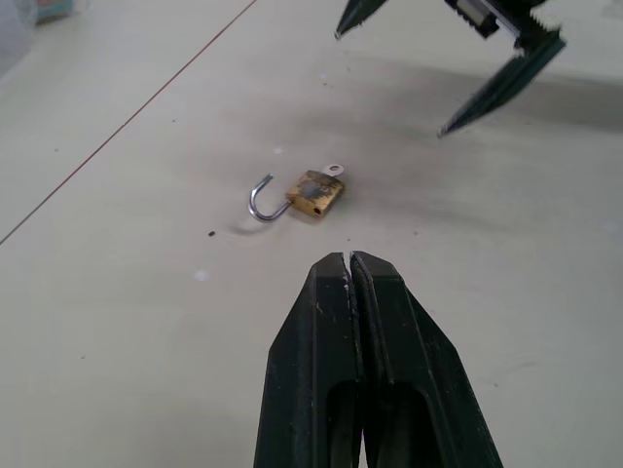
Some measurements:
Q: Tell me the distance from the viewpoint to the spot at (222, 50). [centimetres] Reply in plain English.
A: From the viewpoint of this photo, the spot at (222, 50) is 29.7 cm away.
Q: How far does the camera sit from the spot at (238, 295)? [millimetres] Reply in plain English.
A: The spot at (238, 295) appears at a camera distance of 167 mm.
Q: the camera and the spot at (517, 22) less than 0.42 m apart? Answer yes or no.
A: Yes.
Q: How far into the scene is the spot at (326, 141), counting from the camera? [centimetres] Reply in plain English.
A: The spot at (326, 141) has a depth from the camera of 23.3 cm.
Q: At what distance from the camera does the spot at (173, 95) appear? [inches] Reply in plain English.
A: Looking through the camera, the spot at (173, 95) is about 10.2 in away.
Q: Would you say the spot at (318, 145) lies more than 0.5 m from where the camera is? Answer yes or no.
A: No.
